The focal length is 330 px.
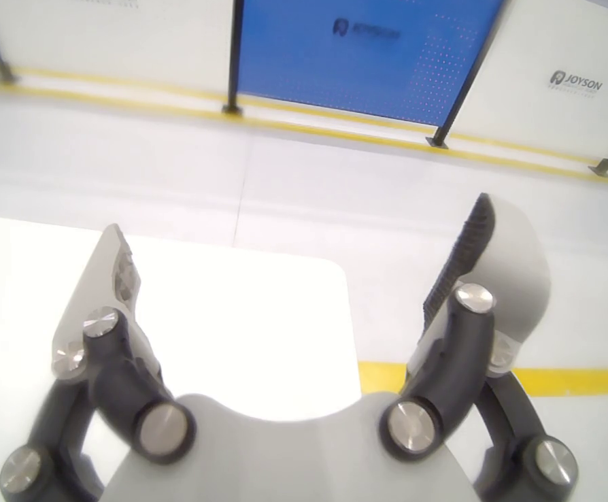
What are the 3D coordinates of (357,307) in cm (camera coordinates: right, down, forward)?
(19.9, 20.0, 123.4)

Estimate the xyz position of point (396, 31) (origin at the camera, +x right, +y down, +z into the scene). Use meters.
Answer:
(0.536, -1.256, 1.696)

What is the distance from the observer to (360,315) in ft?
3.991

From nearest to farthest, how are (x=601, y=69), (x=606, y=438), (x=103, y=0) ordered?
(x=606, y=438) < (x=103, y=0) < (x=601, y=69)

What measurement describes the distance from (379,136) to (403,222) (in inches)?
30.39

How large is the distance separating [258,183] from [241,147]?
1.014ft

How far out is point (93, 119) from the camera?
5.396ft

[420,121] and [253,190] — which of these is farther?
[420,121]

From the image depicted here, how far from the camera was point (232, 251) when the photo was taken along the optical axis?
479 mm

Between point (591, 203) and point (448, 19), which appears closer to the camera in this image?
point (448, 19)

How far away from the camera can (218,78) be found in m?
1.866

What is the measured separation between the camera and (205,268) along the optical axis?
449mm

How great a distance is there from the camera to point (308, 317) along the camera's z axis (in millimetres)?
434

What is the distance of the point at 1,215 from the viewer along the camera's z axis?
3.906ft

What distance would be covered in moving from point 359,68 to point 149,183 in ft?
4.509

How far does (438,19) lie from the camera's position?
65.05 inches

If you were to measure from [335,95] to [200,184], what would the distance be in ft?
3.507

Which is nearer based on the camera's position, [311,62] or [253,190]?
[253,190]

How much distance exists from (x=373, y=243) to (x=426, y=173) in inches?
29.02

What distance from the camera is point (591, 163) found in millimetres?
2452

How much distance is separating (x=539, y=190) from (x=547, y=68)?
788 millimetres

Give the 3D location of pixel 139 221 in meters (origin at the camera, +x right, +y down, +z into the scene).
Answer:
(-0.658, -0.121, 1.297)

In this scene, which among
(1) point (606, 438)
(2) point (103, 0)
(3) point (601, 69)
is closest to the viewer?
(1) point (606, 438)
